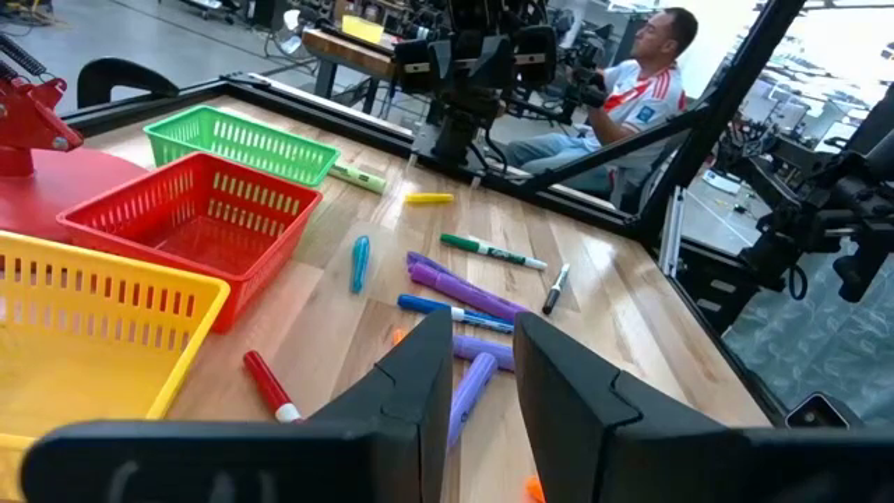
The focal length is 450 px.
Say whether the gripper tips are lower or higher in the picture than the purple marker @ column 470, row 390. higher
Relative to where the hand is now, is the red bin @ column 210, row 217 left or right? left
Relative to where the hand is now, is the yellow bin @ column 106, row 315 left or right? left
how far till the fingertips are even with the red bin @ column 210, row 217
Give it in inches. 11.3
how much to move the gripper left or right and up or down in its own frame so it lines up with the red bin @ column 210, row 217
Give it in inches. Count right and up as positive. (-8.8, -1.9)
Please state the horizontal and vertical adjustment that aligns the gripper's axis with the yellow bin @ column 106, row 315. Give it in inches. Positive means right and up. (-8.0, -2.5)
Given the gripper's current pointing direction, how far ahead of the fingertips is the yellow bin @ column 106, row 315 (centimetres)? 12.8
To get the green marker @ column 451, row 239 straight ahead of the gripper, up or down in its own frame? down
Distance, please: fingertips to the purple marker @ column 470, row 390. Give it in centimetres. 21.8
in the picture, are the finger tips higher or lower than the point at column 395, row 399 higher
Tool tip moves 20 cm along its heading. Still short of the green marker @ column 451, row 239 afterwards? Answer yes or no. yes
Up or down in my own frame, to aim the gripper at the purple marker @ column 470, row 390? down
